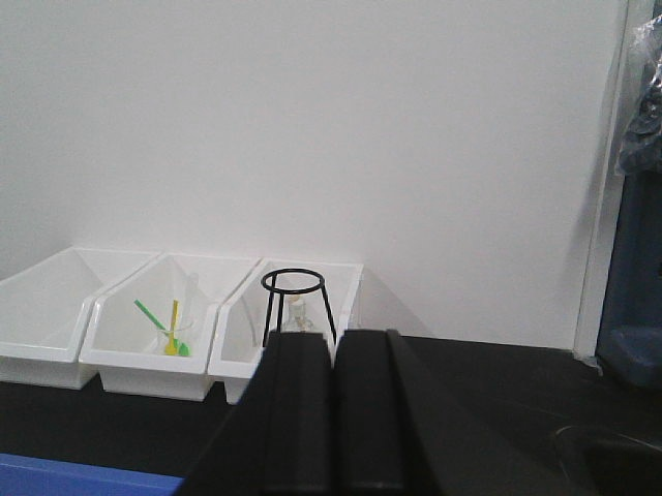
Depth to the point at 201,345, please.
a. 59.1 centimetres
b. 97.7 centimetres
a.
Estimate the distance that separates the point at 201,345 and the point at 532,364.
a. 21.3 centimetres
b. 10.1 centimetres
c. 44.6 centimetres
c.
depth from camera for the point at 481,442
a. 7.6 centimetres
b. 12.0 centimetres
a.
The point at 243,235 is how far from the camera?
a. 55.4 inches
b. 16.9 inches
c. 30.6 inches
c.
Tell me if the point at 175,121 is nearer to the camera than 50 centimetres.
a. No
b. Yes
a.
